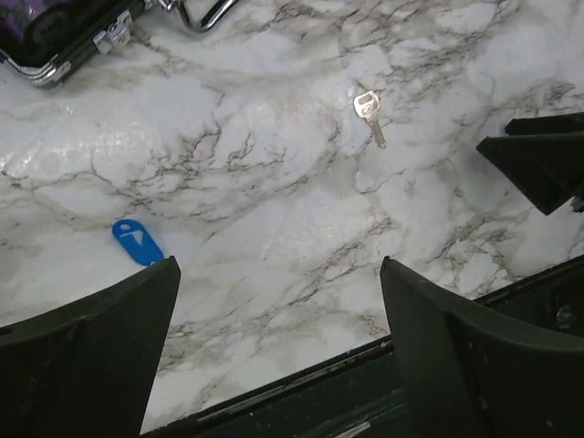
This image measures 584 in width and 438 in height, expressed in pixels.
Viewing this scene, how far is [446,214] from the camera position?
14.45 inches

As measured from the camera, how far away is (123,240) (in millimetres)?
258

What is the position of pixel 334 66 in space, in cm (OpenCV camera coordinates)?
(3.4, -13.5, 30.5)

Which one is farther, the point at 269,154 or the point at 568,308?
the point at 568,308

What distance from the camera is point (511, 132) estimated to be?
14.43 inches

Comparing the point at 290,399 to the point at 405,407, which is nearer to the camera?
the point at 290,399

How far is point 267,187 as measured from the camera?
29.8 cm

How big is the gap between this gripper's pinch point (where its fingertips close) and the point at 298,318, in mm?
187

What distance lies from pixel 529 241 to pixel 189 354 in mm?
392

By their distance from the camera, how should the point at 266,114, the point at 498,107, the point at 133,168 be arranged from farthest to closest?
the point at 498,107 > the point at 266,114 > the point at 133,168

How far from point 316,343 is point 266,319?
0.183 ft

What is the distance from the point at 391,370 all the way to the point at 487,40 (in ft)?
1.150

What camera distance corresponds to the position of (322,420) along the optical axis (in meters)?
0.345

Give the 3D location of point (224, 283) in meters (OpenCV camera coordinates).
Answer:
(-0.057, 0.050, 0.296)

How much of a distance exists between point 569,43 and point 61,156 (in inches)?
20.44

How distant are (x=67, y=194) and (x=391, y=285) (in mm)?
230

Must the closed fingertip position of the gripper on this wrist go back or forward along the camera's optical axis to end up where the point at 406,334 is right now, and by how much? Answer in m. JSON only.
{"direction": "back", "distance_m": 0.030}

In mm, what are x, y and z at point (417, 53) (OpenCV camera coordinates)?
(115, -159, 332)

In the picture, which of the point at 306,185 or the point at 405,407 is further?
the point at 405,407

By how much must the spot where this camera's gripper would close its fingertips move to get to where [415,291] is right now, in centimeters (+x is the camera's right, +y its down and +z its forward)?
(4.4, 0.2, -4.0)

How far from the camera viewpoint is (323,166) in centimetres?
31.3

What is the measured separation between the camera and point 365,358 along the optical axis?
14.04 inches

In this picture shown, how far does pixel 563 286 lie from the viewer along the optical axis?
0.441m

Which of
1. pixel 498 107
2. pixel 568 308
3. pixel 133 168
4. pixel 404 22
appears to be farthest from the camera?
pixel 568 308

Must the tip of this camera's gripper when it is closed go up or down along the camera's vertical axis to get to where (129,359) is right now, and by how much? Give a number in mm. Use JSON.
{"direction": "down", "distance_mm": 22}

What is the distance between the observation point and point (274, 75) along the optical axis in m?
0.288

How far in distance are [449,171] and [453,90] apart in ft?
0.259
